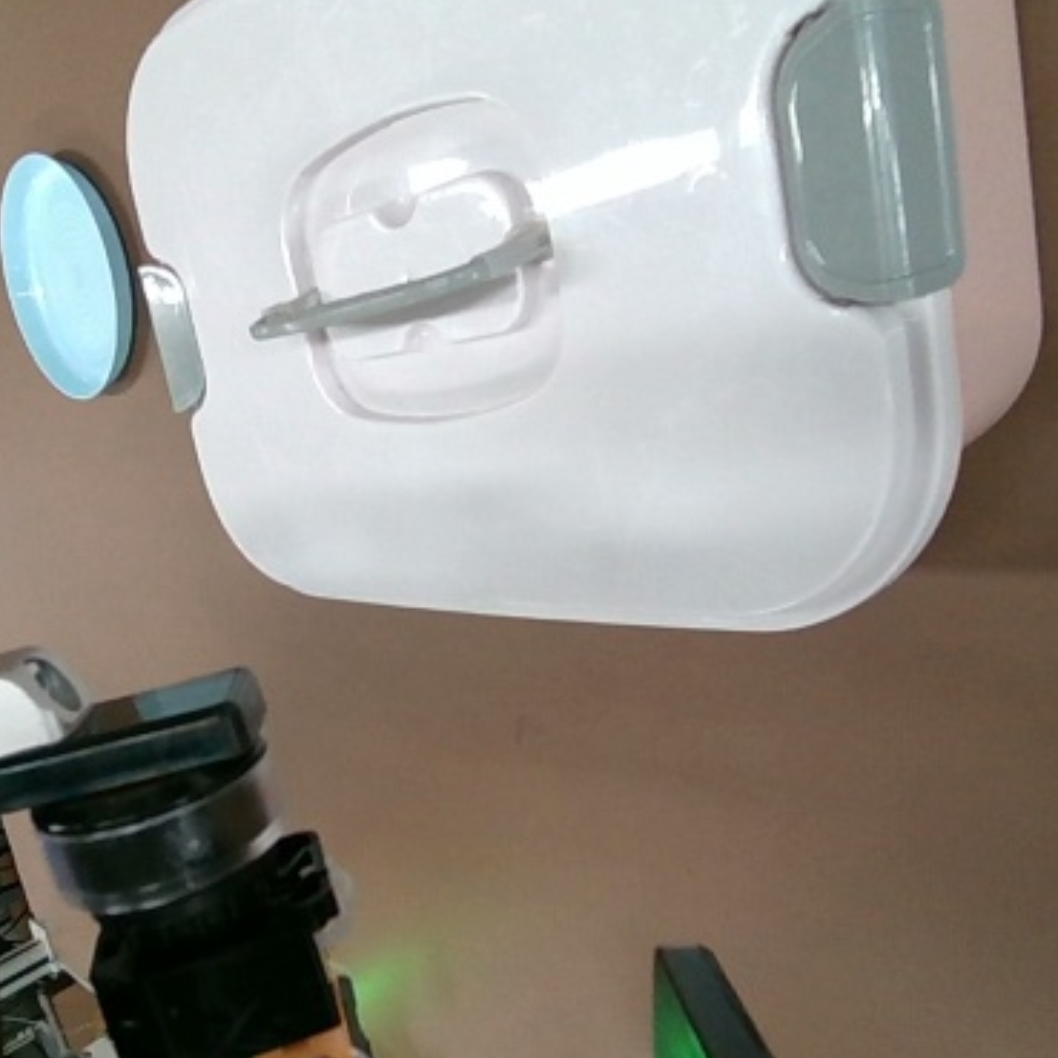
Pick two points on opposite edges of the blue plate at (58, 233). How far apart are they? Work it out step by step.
Physical span ≈ 18.1 cm
Opposite edges: (32, 157), (102, 390)
Span in pixels = √((102 - 32)² + (390 - 157)²) = 243 px
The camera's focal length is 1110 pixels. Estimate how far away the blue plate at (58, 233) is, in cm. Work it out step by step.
Distance = focal length · physical span / span in pixels = 1110 · 18.1 / 243 = 82.7 cm
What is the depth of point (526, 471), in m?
0.36
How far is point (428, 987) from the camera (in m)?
0.80
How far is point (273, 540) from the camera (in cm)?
47.3
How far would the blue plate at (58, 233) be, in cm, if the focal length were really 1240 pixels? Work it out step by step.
Distance = focal length · physical span / span in pixels = 1240 · 18.1 / 243 = 92.4 cm
